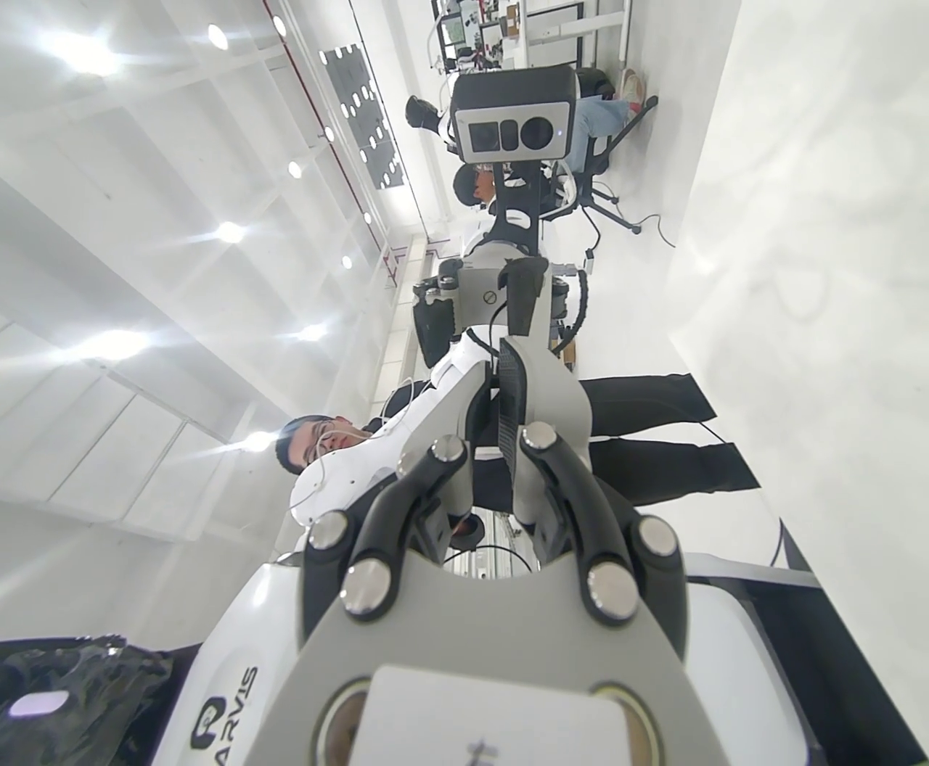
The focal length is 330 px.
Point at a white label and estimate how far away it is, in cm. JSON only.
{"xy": [421, 717], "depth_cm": 4.4}
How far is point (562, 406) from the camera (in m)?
0.100
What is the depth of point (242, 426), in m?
3.488
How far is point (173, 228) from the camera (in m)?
3.002
